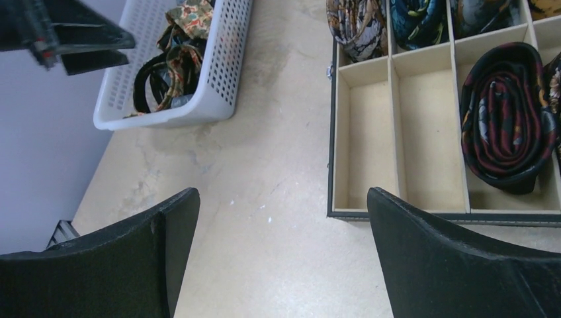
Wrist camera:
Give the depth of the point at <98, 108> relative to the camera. 47.5 centimeters or so.
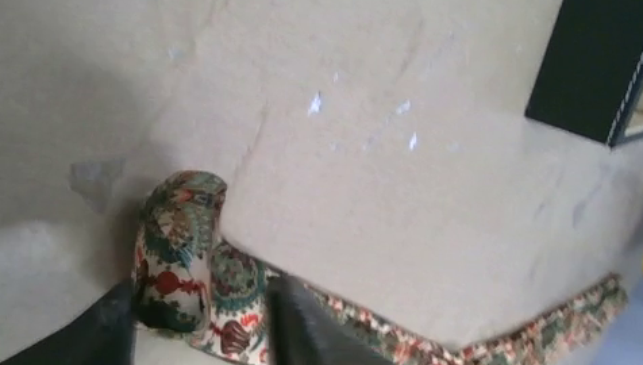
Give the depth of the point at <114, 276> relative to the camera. 17.4 centimeters or so.
